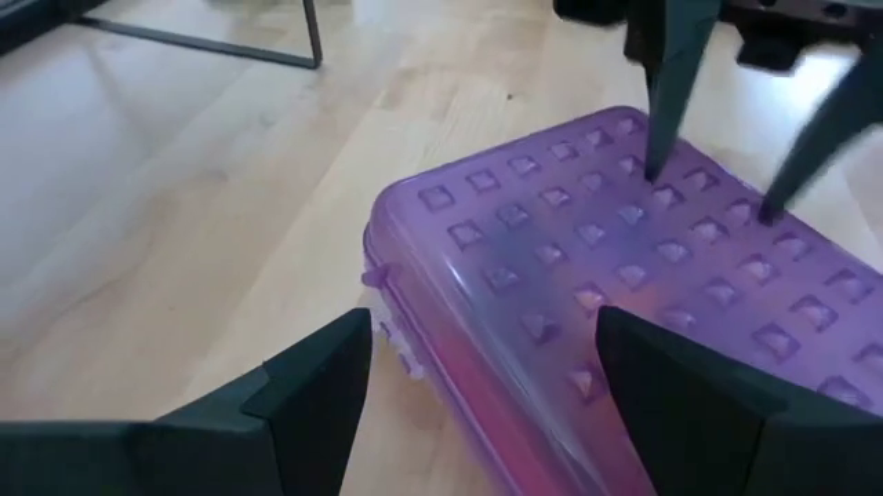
Q1. In 3D, how far are the fingertips from the purple case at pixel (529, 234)?
A1. About 3.6 centimetres from the purple case.

